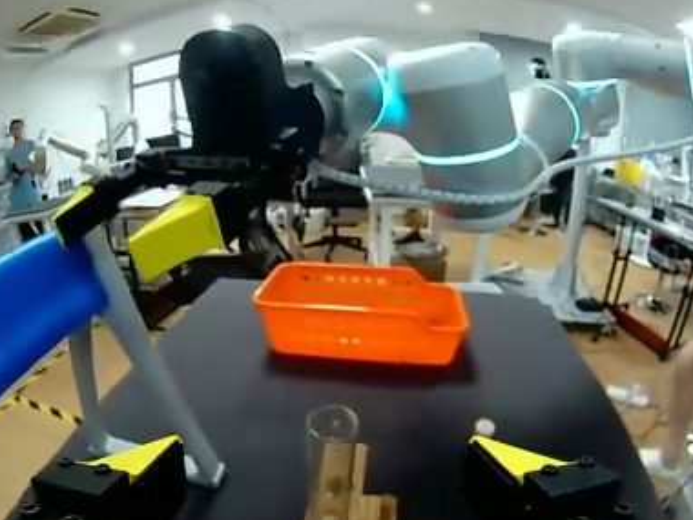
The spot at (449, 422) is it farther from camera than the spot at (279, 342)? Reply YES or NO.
NO
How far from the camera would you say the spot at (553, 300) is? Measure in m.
2.2 m
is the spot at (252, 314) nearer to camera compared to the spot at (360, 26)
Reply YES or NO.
YES
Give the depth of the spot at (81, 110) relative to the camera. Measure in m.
4.4 m
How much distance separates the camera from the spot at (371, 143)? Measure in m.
4.9 m
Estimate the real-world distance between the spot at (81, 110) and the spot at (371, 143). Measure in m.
4.2 m
